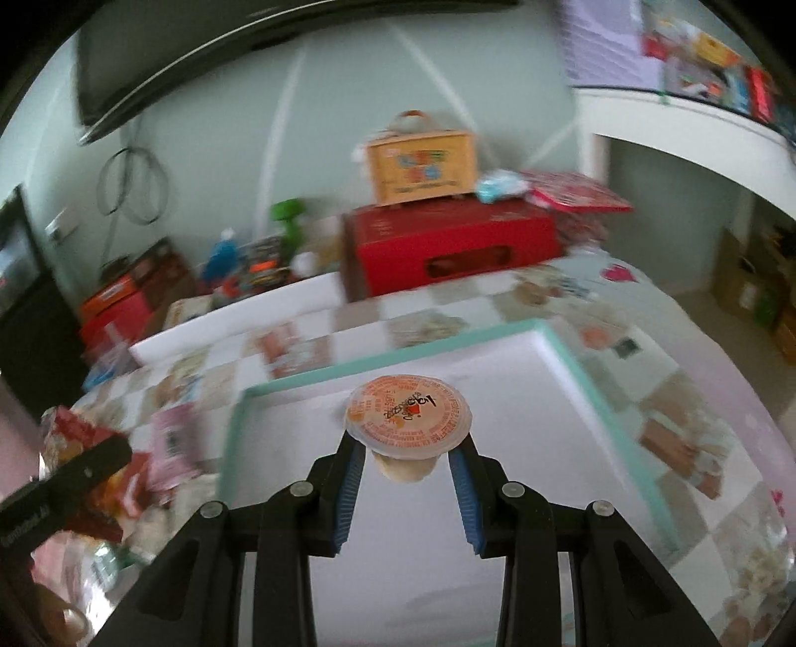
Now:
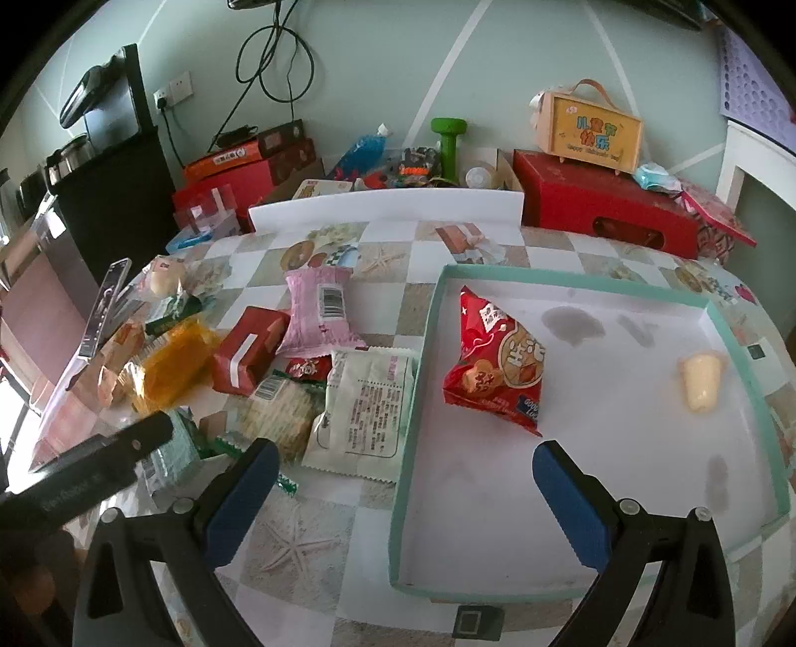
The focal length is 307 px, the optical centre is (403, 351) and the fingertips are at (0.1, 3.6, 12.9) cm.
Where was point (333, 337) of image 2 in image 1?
[176, 472]
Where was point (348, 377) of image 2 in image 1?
[182, 505]
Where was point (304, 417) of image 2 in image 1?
[165, 535]
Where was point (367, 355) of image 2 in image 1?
[194, 484]
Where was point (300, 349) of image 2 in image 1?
[160, 484]
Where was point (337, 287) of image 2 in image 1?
[175, 429]
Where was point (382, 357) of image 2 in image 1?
[202, 485]
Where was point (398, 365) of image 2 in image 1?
[211, 490]
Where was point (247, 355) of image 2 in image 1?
[134, 490]
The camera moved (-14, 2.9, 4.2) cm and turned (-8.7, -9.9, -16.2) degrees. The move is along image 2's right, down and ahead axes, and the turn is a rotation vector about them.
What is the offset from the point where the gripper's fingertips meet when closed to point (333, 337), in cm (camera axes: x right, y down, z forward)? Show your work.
In image 1: (176, 472)
Lens distortion: too large to triangulate
Estimated depth ~ 21.7 cm
Right of the camera = (x - centre x) * depth / focal length = (333 - 403) * 21.7 / 307 = -4.9 cm
Down from the camera = (y - centre y) * depth / focal length = (337 - 351) * 21.7 / 307 = -1.0 cm
Offset = (right, down, depth) - fingertips = (-4.9, -1.0, 21.7) - (0.1, 3.6, 12.9) = (-5.0, -4.6, 8.8) cm
Between the fingers? no
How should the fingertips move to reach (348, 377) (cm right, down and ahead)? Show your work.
In image 1: (182, 505)
Lens distortion: too large to triangulate
Estimated depth ~ 18.5 cm
Right of the camera = (x - centre x) * depth / focal length = (348 - 403) * 18.5 / 307 = -3.3 cm
Down from the camera = (y - centre y) * depth / focal length = (377 - 351) * 18.5 / 307 = 1.6 cm
Offset = (right, down, depth) - fingertips = (-3.3, 1.6, 18.5) - (0.1, 3.6, 12.9) = (-3.4, -2.0, 5.6) cm
Between the fingers? no
